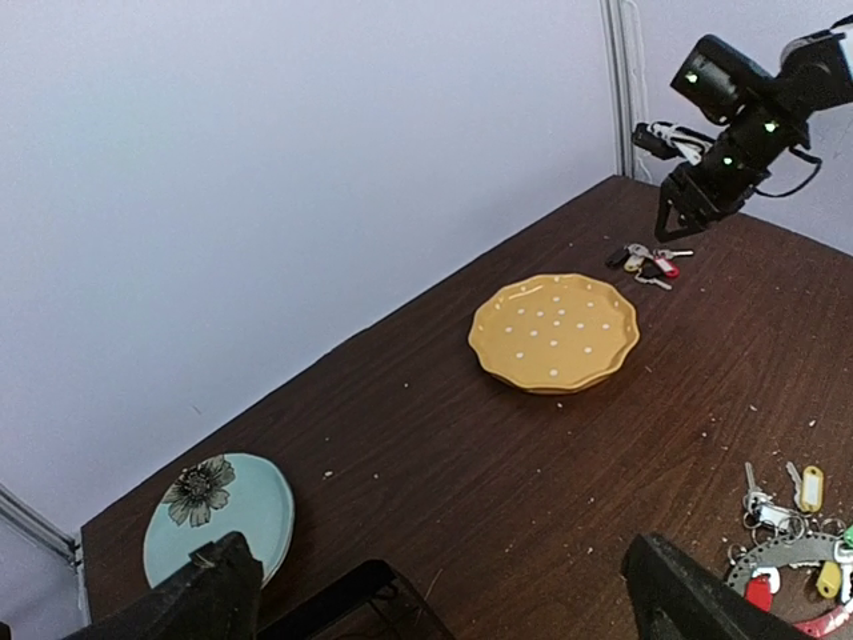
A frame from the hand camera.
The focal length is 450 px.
Would nudging the yellow tag seen at 813,476 a little to the right in the camera's view make the gap between the yellow tag seen at 813,476 and the gripper smaller or larger?
larger
A puck slides from the red-tagged key seen at 760,594 horizontally toward the left border of the image. Will it go over the image's central vertical line?
yes
If a spotlight crossed the photo starting at the right edge, would it light the yellow tag seen at 813,476 after or before lighting the centre?
before
